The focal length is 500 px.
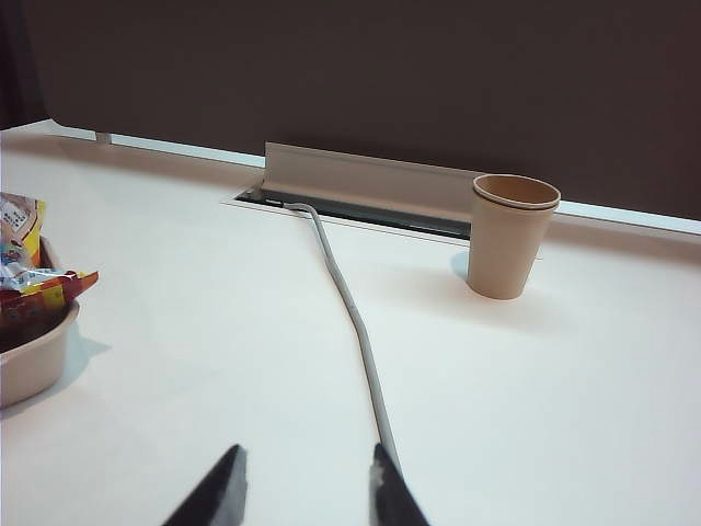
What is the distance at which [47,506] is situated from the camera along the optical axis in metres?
0.25

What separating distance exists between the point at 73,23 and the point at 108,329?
57.8 cm

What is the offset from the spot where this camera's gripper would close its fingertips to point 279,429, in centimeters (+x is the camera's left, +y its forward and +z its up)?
(3.8, 21.1, -6.6)

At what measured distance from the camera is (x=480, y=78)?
607mm

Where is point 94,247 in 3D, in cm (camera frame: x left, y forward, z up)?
(26.5, 50.6, 1.4)

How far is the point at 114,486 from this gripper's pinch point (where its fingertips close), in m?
0.22

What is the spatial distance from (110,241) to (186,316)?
174mm

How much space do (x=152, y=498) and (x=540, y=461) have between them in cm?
21.7

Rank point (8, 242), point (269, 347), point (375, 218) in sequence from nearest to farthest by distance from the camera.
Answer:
point (8, 242), point (269, 347), point (375, 218)

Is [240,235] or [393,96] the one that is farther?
[393,96]

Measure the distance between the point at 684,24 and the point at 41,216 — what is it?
0.64 metres

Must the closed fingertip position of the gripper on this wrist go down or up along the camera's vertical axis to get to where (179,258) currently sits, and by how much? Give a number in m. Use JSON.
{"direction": "up", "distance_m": 0.040}

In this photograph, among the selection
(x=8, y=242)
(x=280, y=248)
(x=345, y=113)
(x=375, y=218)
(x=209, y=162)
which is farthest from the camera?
(x=209, y=162)

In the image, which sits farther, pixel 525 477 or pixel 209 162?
pixel 209 162

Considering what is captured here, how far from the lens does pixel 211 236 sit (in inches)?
21.38

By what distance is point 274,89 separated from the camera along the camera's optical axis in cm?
69.0

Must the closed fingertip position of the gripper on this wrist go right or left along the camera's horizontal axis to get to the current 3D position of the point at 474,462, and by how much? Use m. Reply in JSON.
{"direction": "right", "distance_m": 0.078}

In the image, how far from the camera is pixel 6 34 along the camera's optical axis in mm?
2856

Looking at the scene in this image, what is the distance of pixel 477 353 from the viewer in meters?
0.39

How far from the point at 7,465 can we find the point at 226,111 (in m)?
0.56

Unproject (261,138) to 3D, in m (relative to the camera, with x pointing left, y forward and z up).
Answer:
(0.141, 0.734, 0.181)

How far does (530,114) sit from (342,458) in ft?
1.60

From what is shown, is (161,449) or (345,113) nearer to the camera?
(161,449)

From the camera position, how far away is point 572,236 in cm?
60.4

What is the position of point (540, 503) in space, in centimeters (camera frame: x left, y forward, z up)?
(-9.9, 27.0, -13.1)

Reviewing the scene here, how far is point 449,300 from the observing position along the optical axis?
1.484 feet

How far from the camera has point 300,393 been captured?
1.096ft
